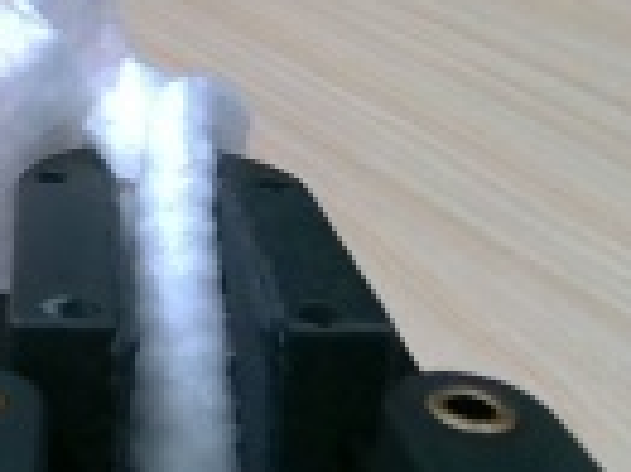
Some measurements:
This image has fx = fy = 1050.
Operator: Can you tell how far the spot at (x=199, y=195) is from the camera? Answer in centimeters.
Robot: 10.4 centimetres
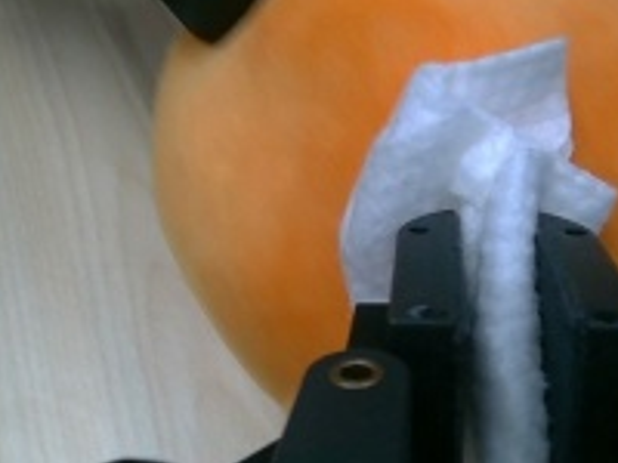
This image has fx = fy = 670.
Operator: Can you tell how far the plush at (x=387, y=78) is from the camera? Answer in centimeters.
Robot: 11.9 centimetres
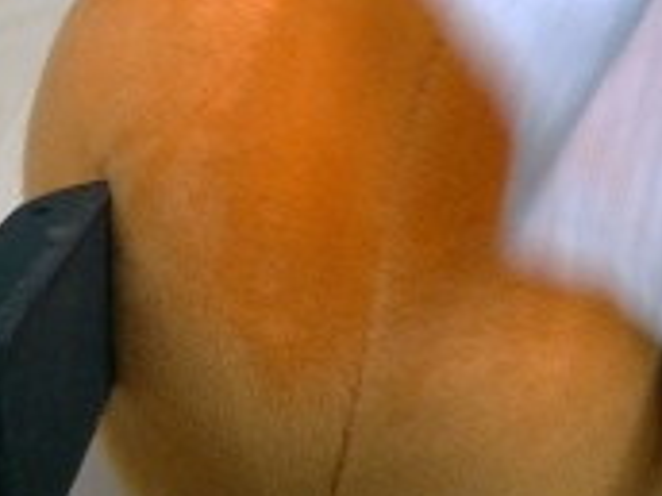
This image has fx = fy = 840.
Operator: Can you tell how far the spot at (x=413, y=232) is from the camera? Answer in centimeters.
Robot: 8.0 centimetres
